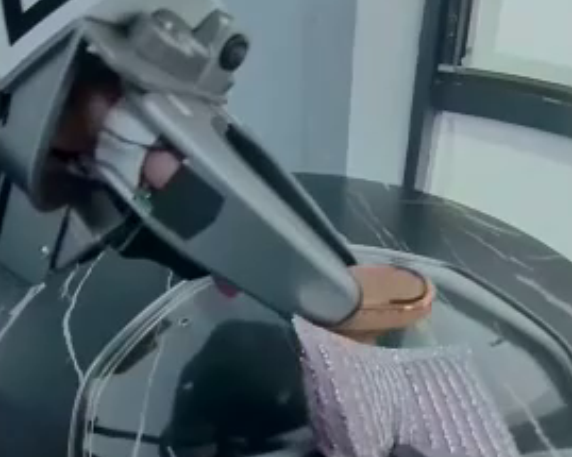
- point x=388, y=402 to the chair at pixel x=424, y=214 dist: not in the image
- the cloth at pixel x=385, y=421 camera distance: 3.5in
- knob pixel: x=390, y=296
